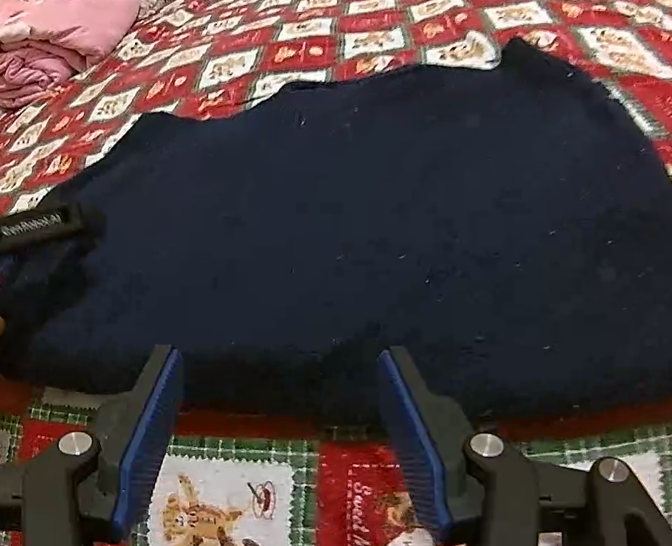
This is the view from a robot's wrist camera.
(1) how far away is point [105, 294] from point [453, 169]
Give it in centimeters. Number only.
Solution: 22.0
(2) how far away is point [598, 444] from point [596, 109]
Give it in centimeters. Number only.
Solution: 20.6
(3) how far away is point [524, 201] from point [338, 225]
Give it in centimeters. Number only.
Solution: 10.2
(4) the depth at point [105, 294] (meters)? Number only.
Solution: 0.243
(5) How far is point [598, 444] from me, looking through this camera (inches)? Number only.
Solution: 6.4
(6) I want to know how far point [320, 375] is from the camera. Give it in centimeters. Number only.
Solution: 19.3
